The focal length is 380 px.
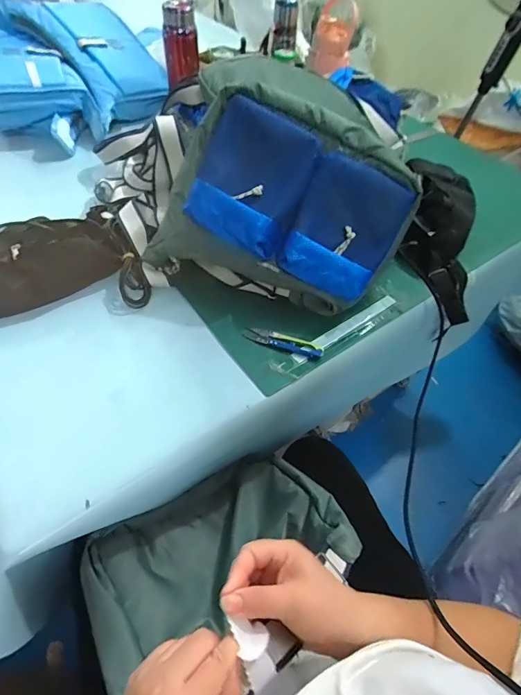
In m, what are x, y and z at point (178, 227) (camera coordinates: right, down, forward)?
(-0.123, -0.179, 0.577)

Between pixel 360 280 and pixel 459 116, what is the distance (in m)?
1.41

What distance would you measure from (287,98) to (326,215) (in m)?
0.17

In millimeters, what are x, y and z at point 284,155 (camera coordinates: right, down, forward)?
(33, -264, 527)

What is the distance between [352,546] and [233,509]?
207mm

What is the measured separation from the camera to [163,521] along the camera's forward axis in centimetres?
56.8

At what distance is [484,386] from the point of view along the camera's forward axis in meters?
1.39

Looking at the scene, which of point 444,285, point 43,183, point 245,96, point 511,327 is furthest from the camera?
point 511,327

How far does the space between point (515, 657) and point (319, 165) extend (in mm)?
573

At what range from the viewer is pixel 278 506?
0.55 meters

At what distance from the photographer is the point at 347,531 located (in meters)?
0.45

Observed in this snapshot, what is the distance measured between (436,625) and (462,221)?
61.2 centimetres

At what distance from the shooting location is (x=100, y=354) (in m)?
0.56

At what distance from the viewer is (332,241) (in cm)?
55.9

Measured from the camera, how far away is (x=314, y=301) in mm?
589

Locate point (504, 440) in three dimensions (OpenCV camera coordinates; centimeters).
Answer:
(82.0, 31.1, 128.9)

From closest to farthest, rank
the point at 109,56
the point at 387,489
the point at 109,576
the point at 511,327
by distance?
the point at 109,576 < the point at 109,56 < the point at 387,489 < the point at 511,327

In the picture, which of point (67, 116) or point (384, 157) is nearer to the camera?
point (384, 157)

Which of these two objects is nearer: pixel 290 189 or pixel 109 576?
pixel 109 576

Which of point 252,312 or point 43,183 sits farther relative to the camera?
point 43,183

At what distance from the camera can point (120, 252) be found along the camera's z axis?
60.1cm

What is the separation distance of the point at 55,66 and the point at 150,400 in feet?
2.70

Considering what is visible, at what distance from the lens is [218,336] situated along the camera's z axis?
1.888 feet
